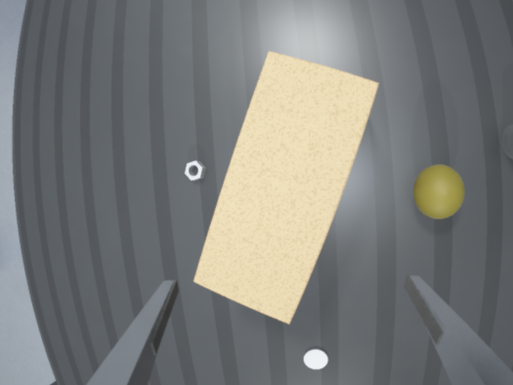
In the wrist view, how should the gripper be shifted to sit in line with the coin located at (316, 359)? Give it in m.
right by 0.039 and down by 0.181

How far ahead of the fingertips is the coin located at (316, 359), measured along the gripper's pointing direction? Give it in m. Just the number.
0.112

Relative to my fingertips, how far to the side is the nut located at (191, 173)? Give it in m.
left by 0.080

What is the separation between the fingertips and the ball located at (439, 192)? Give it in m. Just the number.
0.156

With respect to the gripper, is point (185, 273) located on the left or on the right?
left

